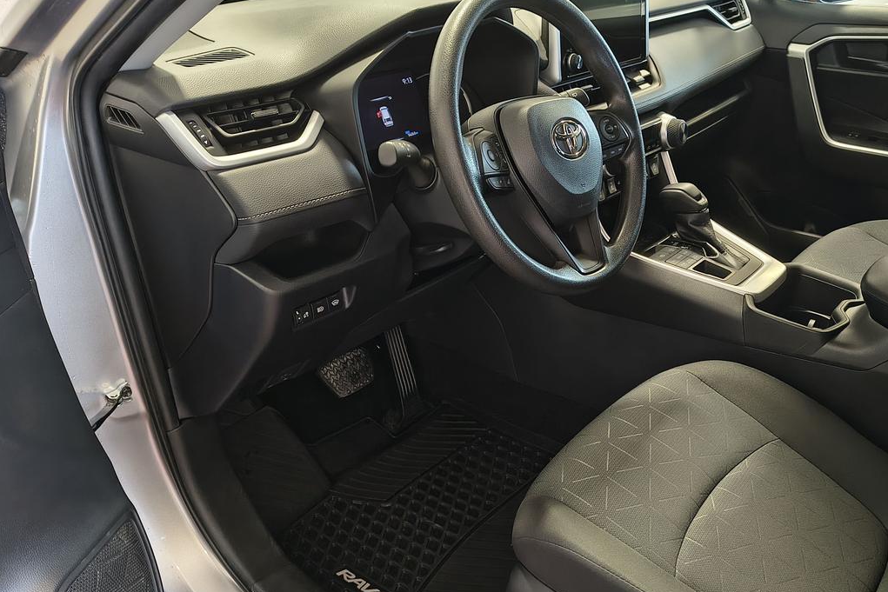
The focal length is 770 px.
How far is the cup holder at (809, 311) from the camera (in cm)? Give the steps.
Edge pixels: (743, 304), (862, 304)
Actual span ≈ 19.1 cm
Apparent span = 862 - 743 = 119 px
Depth = focal length · actual span / apparent span = 770 · 19.1 / 119 = 123.6 cm
